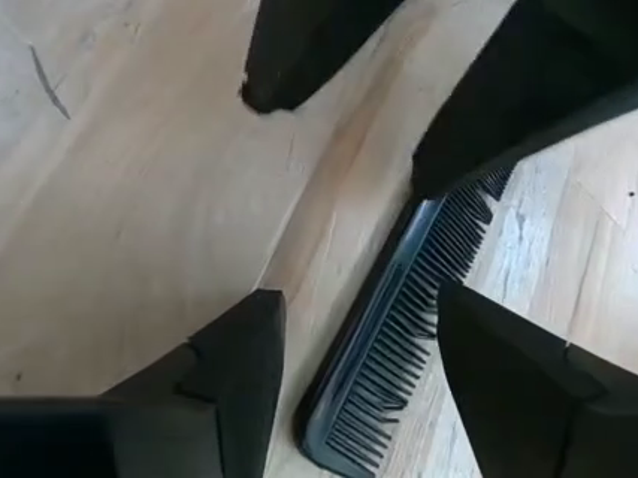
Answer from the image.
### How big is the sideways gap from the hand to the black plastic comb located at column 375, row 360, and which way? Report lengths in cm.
Right 0.6 cm

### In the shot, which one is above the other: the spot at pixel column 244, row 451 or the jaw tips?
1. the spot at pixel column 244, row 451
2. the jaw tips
2.

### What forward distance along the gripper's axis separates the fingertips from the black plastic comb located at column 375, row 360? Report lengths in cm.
0.6 cm

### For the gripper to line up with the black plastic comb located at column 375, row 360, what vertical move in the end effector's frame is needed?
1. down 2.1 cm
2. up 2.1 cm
1.

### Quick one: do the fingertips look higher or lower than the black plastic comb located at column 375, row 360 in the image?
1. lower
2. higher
2.

